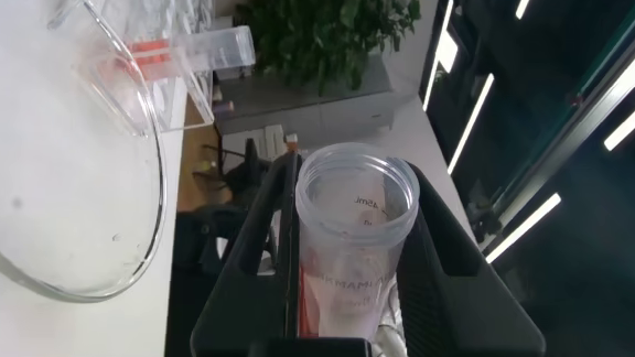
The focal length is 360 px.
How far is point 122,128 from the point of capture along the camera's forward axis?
312mm

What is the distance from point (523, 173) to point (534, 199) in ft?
1.323

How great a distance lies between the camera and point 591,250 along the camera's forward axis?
3.657m

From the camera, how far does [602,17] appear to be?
291.5 centimetres

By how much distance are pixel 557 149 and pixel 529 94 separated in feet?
2.098

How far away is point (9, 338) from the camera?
171mm

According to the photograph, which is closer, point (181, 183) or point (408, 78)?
point (181, 183)

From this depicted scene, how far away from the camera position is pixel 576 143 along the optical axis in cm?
338.7

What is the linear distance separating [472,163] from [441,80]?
4.056ft

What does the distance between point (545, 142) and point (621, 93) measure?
87.4 centimetres

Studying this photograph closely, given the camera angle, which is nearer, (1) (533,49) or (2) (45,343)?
(2) (45,343)

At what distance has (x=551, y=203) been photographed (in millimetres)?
3941

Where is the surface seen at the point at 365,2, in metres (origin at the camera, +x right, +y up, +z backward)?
(0.390, 1.427, -2.916)

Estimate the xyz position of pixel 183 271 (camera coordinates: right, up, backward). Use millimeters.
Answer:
(-319, -222, -846)

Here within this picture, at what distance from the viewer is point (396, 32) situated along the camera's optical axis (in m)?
3.051

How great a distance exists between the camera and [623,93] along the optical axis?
2.788m

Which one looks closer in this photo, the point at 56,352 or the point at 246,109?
the point at 56,352

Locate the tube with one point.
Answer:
(354, 240)
